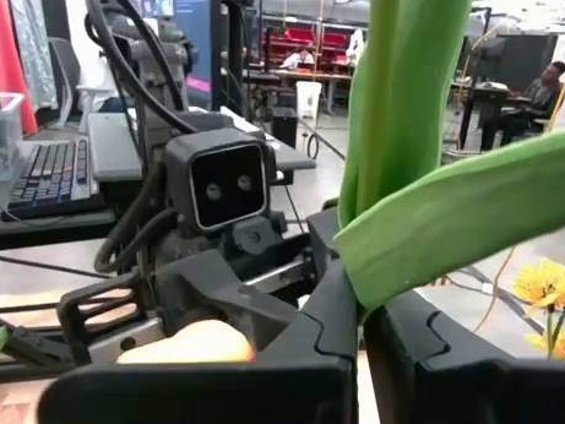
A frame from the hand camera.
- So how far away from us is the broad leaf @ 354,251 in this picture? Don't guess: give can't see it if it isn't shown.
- 8.1 cm
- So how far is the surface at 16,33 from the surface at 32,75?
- 35.0 cm
